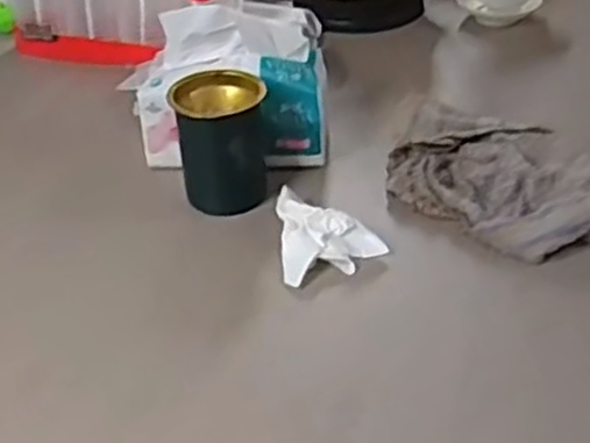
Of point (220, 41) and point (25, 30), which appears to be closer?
point (220, 41)

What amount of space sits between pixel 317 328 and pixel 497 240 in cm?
16.0

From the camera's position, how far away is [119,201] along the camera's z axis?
712 mm

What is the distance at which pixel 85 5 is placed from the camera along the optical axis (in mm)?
925

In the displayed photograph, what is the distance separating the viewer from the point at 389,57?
91.2 centimetres

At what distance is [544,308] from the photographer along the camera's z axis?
59.2 centimetres

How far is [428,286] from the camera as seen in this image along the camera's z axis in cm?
62.1

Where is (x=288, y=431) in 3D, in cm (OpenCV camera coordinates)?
(-0.4, 12.8, 51.2)

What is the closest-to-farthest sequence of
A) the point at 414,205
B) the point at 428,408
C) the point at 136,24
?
1. the point at 428,408
2. the point at 414,205
3. the point at 136,24

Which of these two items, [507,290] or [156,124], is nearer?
[507,290]

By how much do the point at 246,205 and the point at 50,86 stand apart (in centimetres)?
29.4

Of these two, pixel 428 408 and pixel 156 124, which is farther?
pixel 156 124

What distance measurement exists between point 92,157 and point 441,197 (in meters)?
0.312

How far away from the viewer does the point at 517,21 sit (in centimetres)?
96.7

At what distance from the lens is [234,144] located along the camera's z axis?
2.203 ft

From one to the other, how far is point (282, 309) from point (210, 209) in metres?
0.135

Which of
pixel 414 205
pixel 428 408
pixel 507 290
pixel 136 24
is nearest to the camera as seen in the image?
pixel 428 408

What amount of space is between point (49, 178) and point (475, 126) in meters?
0.374

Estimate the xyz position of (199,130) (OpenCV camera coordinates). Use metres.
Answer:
(-0.076, -0.073, 0.666)

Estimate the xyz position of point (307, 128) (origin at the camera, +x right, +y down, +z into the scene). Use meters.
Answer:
(0.011, -0.080, 0.718)

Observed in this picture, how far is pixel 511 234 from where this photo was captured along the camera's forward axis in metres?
0.634

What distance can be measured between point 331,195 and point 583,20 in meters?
0.435

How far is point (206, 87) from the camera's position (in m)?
0.681
